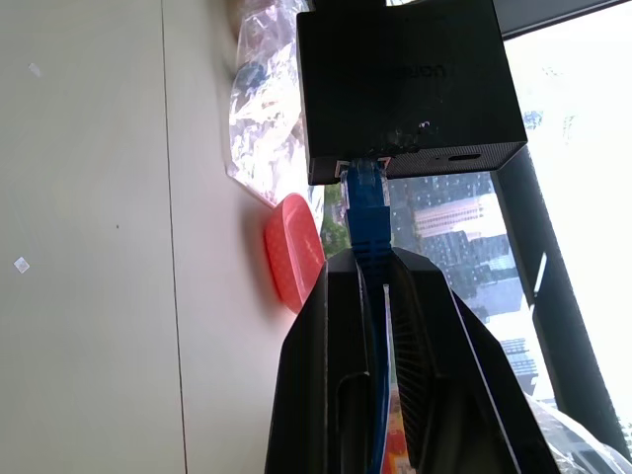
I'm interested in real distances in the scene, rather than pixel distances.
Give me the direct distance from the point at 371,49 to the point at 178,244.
approximately 9.3 inches
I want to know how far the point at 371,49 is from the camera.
approximately 4.0 inches
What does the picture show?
A black gripper holds a blue cable plugged into a black box-shaped device, beside a pale surface and a window overlooking city buildings.
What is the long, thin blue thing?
A cable with a plug
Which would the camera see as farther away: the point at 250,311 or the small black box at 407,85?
the point at 250,311
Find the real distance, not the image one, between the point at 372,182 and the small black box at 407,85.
approximately 1.1 inches
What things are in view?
Black device, blue cable, gripper, red container, clear plastic packaging, window
